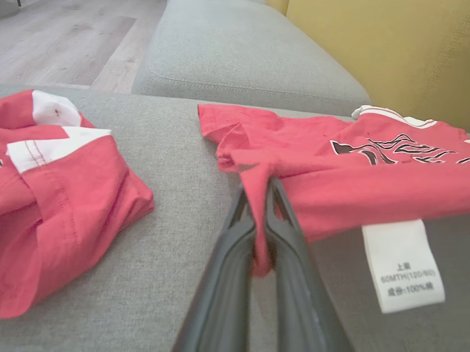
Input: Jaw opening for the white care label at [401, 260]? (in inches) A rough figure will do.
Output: Around 1 inch
